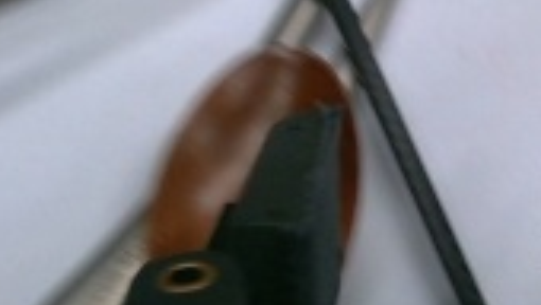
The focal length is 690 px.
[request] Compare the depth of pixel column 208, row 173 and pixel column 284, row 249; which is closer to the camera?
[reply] Looks like pixel column 284, row 249.
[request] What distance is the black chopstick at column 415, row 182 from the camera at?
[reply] I'd say 6.2 in.
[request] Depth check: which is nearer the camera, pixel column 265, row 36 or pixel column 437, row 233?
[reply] Closer: pixel column 437, row 233
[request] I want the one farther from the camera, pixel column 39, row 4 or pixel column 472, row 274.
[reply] It would be pixel column 39, row 4.
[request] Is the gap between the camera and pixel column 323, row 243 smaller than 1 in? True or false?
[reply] false
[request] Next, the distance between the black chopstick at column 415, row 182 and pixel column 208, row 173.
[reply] roughly 1.9 in
